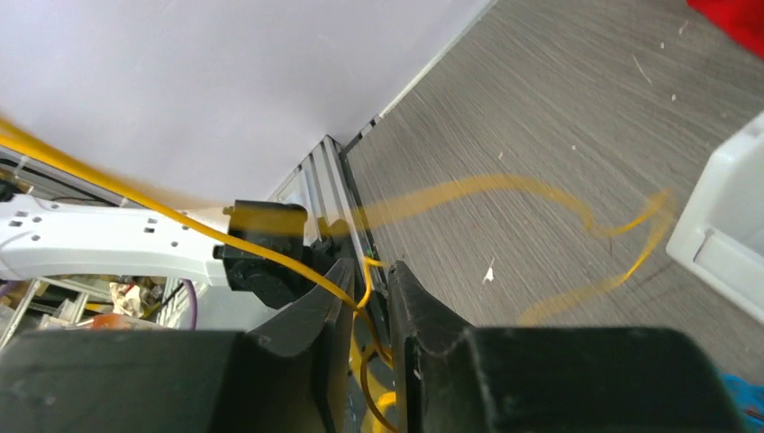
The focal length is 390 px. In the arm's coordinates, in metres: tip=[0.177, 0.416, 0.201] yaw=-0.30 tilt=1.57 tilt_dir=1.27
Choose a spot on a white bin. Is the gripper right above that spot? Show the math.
White bin: at (717, 238)
Where the gripper would land: (556, 381)
Gap right in the picture ≈ 0.112 m
Gap up in the picture ≈ 0.034 m
Picture right, in the arm's axes = (cos(yaw), sin(yaw)) = (cos(-0.30), sin(-0.30)) = (0.955, -0.296)
Picture up, in the arm's axes = (-sin(yaw), cos(yaw)) = (0.296, 0.955)
Move = gap right × picture right + gap up × picture up = 0.112 × (0.955, -0.296) + 0.034 × (0.296, 0.955) = (0.117, -0.001) m
Target = tip + move = (0.177, 0.416) + (0.117, -0.001) = (0.294, 0.415) m
Length of the move = √(0.117² + (-0.001)²) = 0.117 m
Lined up (within 0.02 m)? 0.117 ≥ 0.02, so no
